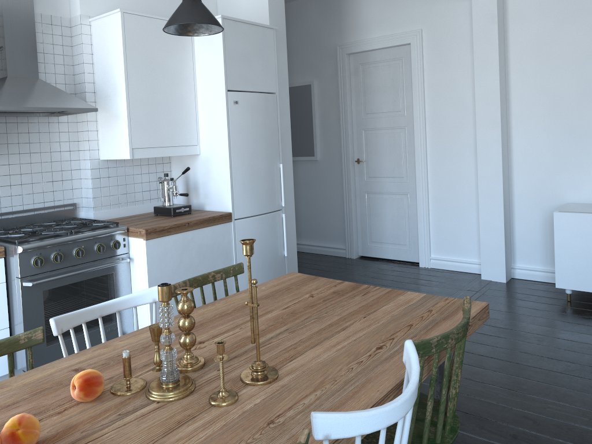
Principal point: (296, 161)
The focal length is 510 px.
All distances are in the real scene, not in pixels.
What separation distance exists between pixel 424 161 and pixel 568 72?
155cm

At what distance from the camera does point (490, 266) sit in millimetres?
4751

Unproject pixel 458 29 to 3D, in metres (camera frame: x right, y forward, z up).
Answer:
(1.59, 5.00, 1.30)

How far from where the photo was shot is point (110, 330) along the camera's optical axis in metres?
3.29

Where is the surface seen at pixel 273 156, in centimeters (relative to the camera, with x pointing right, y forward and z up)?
(-19, 427, 4)

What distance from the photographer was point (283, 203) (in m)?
4.32

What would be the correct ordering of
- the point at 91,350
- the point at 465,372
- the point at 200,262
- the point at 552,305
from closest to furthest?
the point at 91,350 → the point at 465,372 → the point at 200,262 → the point at 552,305

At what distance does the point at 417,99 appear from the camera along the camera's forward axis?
528 centimetres

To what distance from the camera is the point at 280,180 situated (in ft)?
14.3

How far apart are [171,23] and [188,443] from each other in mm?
2478

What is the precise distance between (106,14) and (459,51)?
3.27 metres

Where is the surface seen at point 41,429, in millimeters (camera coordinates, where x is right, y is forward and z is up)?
(-642, 1283, -677)

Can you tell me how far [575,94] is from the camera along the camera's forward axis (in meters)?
4.40

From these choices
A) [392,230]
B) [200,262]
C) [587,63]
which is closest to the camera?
[200,262]

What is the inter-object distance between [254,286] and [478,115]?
12.4 ft

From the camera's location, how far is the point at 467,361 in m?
3.13

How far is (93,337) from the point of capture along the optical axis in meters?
3.19

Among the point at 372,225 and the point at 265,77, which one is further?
the point at 372,225

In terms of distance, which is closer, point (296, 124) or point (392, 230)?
point (392, 230)

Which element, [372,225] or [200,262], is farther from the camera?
[372,225]

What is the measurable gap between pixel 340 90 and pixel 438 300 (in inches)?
157

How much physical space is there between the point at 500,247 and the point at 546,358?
1657 millimetres

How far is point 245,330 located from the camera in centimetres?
188
